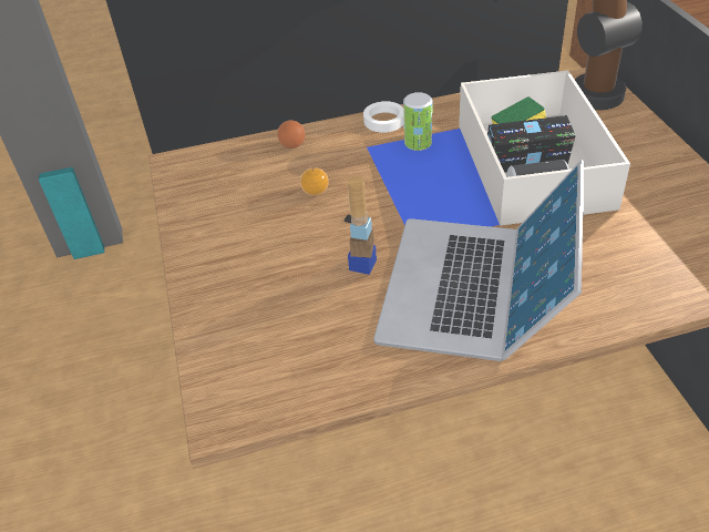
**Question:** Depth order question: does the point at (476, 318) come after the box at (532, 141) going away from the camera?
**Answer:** No.

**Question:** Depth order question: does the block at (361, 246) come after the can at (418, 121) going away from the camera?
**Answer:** No.

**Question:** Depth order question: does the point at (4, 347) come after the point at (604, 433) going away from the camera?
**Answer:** Yes.

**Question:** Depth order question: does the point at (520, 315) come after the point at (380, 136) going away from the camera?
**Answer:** No.

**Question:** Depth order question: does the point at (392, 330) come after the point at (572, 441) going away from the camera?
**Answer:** No.

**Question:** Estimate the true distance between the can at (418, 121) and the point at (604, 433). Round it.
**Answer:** 1.0 m.

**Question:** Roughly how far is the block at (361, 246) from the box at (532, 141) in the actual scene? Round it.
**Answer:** 0.5 m.

